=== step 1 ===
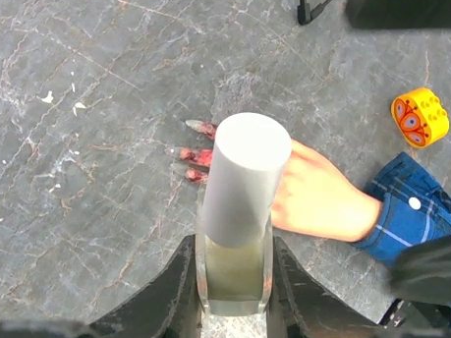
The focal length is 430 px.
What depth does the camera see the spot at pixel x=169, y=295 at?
91 millimetres
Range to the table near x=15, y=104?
349 millimetres
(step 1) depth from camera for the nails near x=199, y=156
373 millimetres
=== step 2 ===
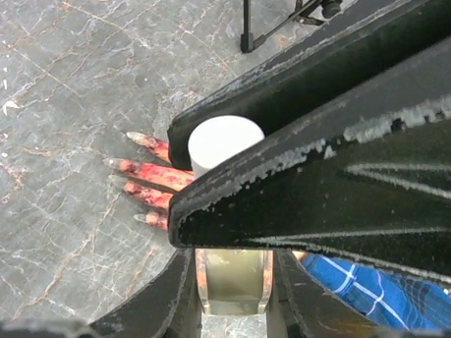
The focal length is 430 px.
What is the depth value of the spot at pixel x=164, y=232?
364 millimetres
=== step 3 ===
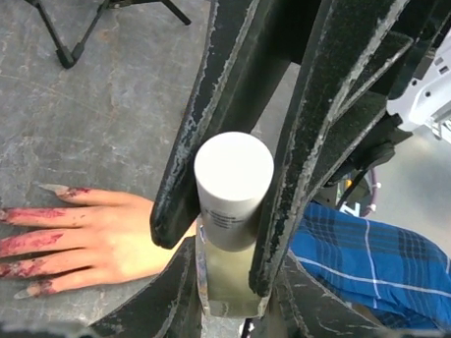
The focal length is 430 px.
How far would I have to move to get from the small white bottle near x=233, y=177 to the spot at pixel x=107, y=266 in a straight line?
304 millimetres
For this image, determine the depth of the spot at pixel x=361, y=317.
79 millimetres
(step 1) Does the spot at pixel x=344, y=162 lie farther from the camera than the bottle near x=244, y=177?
yes
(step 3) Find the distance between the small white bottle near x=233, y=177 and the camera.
82 millimetres
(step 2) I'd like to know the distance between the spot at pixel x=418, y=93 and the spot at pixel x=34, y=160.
318 millimetres
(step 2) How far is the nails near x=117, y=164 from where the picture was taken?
361 millimetres
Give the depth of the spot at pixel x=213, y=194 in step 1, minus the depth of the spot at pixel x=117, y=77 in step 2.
-305 millimetres
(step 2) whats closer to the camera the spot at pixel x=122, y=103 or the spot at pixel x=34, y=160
the spot at pixel x=34, y=160
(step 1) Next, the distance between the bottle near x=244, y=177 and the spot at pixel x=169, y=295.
32 millimetres
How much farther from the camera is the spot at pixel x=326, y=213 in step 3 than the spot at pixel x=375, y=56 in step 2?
409 millimetres
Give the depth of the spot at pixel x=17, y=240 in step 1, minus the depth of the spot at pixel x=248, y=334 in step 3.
-100 millimetres
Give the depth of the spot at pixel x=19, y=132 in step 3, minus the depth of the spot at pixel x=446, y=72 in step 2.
342 millimetres
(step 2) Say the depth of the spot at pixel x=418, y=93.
66 millimetres
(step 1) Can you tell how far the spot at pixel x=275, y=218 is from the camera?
368 millimetres
